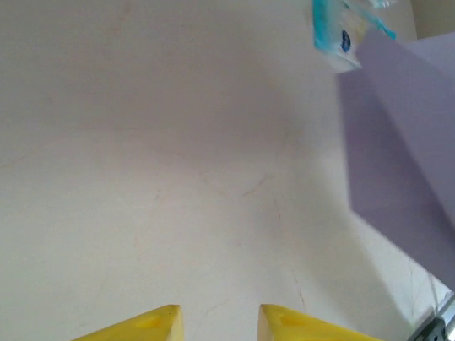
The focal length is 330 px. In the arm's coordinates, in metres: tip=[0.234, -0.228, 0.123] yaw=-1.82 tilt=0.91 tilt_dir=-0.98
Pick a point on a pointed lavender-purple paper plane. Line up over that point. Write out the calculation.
Pointed lavender-purple paper plane: pixel (412, 105)
Spot straight below the gripper: (85, 292)
Error right in the image ≈ 0.130 m
Error up in the image ≈ 0.100 m
Image right, in the arm's axes = (cos(yaw), sin(yaw)) = (cos(-1.82), sin(-1.82)) = (-0.247, -0.969)
Image up, in the arm's axes = (-sin(yaw), cos(yaw)) = (0.969, -0.247)
Move = error right · image right + error up · image up = 0.130 · (-0.247, -0.969) + 0.100 · (0.969, -0.247) = (0.065, -0.151) m
Target = tip + move = (0.234, -0.228) + (0.065, -0.151) = (0.299, -0.379) m
Distance to move = √(0.065² + (-0.151)²) = 0.164 m
Lined up before the move (within 0.02 m)? 0.164 ≥ 0.02, so no
